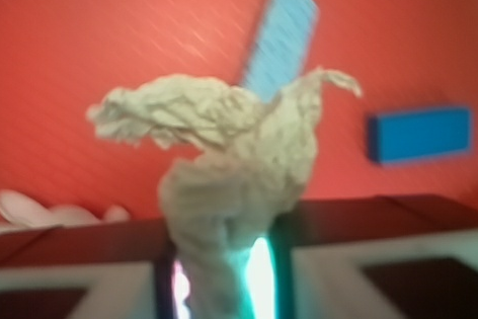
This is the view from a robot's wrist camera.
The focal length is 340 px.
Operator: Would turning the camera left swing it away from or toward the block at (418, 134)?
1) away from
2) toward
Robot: 1
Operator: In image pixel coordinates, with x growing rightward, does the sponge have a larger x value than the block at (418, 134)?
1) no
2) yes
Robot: 1
